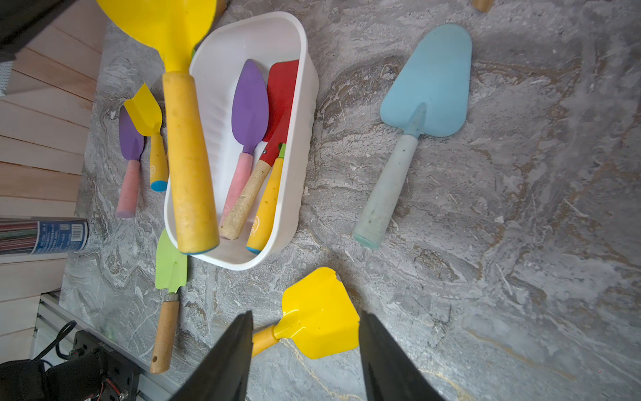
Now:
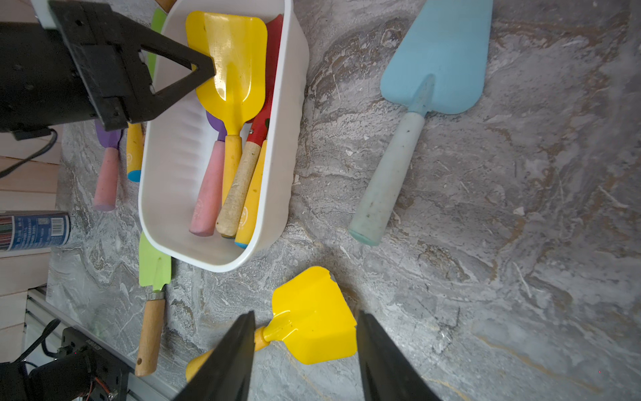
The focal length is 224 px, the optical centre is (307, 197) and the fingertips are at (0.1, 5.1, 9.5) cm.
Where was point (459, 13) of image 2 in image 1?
[445, 54]
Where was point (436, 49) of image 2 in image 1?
[427, 82]
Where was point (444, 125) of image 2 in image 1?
[434, 145]
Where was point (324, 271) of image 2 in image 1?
[330, 271]
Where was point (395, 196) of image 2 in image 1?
[393, 205]
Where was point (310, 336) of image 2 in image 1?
[317, 333]
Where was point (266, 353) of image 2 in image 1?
[275, 351]
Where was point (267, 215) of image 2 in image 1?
[283, 220]
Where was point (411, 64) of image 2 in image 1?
[406, 94]
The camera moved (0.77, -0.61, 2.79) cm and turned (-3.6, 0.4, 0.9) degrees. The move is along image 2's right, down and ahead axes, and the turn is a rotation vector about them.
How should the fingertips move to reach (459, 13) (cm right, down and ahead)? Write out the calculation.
Match in image 1: (445, 54)
Lens distortion: small
Without the rotation = (445, 54) rotated by (3.6, -0.4, -0.9) degrees = (446, 32)
Parallax in y = 32 - 13 = 19 px
Pixels from centre = 32 - 197 = -165 px
Depth = (focal length * move down - pixels from centre * move ahead) / parallax = (224 * (-0.61) - (-165) * 2.79) / 19 = (-136.64 - (-460.35)) / 19 = 323.71 / 19 = 17.0 cm
Right of the camera: about 11.6 cm
Down from the camera: about -13.1 cm
Offset = (right, down, depth) - fingertips = (11.6, -13.1, 17.0) - (0.1, 5.1, 9.5) = (11.5, -18.2, 7.5) cm
Between the fingers? no
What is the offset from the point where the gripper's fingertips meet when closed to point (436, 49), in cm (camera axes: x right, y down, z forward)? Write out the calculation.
Match in image 1: (427, 82)
Lens distortion: small
Without the rotation = (427, 82) rotated by (3.6, -0.4, -0.9) degrees = (427, 62)
Parallax in y = 62 - 49 = 13 px
Pixels from centre = 62 - 197 = -135 px
Depth = (focal length * move down - pixels from centre * move ahead) / parallax = (224 * (-0.61) - (-135) * 2.79) / 13 = (-136.64 - (-376.65)) / 13 = 240.01 / 13 = 18.5 cm
Right of the camera: about 10.7 cm
Down from the camera: about -11.4 cm
Offset = (right, down, depth) - fingertips = (10.7, -11.4, 18.5) - (0.1, 5.1, 9.5) = (10.6, -16.5, 9.0) cm
Between the fingers? no
